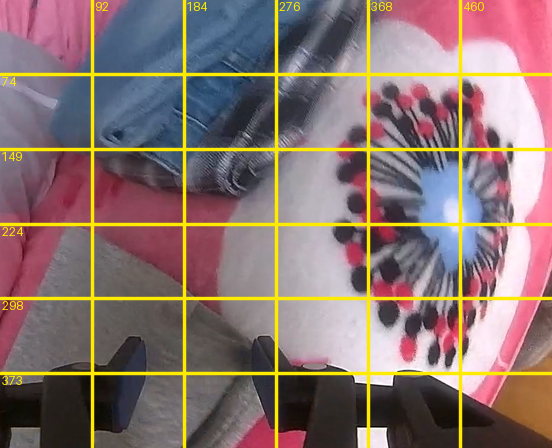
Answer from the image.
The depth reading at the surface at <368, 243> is 193mm.
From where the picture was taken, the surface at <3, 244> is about 418mm away.
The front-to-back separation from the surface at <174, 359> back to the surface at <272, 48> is 71mm.
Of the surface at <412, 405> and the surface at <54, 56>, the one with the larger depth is the surface at <54, 56>.
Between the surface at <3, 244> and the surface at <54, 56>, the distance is 255mm.
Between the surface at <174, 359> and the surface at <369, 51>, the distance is 189mm.
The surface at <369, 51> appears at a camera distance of 228mm.
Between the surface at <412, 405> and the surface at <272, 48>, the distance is 227mm.
